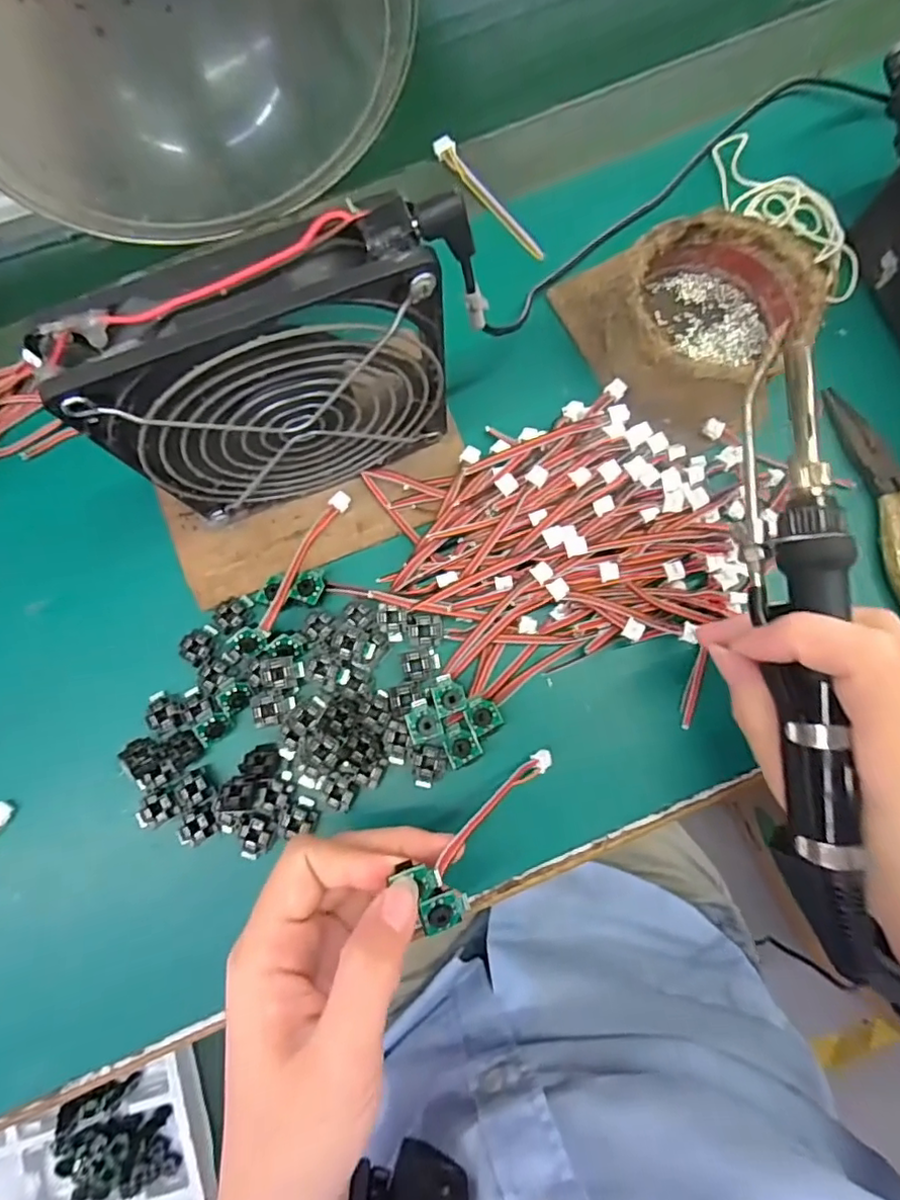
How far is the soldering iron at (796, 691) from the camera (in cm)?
19.4
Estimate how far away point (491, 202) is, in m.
0.301
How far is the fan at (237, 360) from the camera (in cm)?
22.0
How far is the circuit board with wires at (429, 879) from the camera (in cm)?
22.8
